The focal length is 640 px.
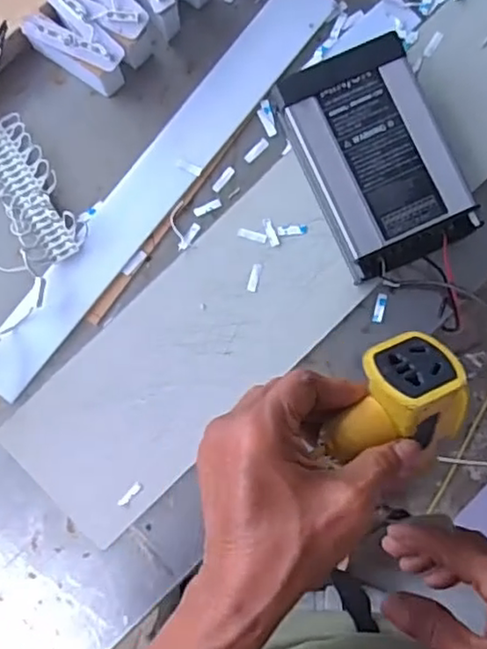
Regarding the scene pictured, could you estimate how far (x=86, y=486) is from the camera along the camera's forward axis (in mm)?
548

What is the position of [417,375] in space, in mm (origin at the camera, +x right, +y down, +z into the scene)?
(92, 27, 336)

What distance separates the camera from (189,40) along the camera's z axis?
0.58 metres

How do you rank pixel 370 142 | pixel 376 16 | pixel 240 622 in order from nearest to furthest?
pixel 240 622 → pixel 370 142 → pixel 376 16

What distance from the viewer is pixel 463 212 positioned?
0.51 metres

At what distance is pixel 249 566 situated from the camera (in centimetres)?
29.4

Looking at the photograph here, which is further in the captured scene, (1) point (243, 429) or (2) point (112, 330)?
(2) point (112, 330)

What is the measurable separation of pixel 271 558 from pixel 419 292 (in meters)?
0.33

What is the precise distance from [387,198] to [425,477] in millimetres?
934

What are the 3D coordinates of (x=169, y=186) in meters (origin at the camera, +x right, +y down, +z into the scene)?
(-0.065, -0.121, 0.559)

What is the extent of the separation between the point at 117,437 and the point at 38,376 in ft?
0.29

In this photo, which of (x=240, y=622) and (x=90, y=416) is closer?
(x=240, y=622)

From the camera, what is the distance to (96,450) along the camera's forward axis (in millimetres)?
548

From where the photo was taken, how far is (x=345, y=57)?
51.6 centimetres

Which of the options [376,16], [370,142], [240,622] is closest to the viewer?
[240,622]

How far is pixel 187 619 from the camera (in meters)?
0.31

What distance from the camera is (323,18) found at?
22.34 inches

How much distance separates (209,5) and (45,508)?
0.47m

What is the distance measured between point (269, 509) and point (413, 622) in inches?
5.01

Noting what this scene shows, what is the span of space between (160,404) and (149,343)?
53mm

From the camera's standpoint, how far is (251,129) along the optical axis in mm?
568

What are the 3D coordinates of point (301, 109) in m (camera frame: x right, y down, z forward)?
(0.047, -0.175, 0.515)
